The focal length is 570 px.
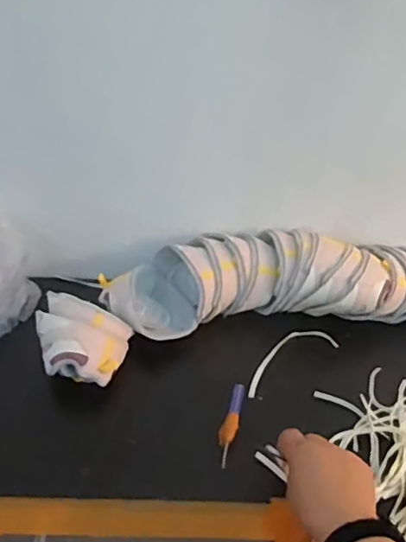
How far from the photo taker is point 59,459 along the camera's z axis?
0.675m

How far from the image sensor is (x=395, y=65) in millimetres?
774

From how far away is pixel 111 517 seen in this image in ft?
1.806

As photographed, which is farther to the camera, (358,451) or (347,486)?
(358,451)

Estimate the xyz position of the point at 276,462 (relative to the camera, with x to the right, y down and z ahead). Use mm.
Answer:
(80, 205, 588)

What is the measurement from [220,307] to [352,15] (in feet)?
1.312

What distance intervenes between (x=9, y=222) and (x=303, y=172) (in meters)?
0.410

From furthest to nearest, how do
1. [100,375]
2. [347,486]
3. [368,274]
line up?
[368,274], [100,375], [347,486]

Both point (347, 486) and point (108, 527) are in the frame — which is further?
point (108, 527)

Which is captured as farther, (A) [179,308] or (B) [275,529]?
(A) [179,308]

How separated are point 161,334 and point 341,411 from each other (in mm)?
252

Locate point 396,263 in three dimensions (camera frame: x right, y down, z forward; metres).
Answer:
(0.267, -0.010, 0.787)

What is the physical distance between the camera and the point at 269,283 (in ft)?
2.580

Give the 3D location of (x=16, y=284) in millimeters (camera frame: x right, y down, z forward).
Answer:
(-247, 20, 765)

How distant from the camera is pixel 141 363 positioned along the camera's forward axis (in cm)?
71.1

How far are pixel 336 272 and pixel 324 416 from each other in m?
0.198

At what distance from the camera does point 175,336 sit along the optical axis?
0.746 metres

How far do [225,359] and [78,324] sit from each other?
0.190 metres

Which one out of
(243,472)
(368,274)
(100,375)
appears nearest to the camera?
(243,472)

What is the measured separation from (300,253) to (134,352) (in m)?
0.259

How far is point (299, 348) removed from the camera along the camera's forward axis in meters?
0.763

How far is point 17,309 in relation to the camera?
2.484ft

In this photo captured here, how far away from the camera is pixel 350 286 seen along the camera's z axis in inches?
29.79
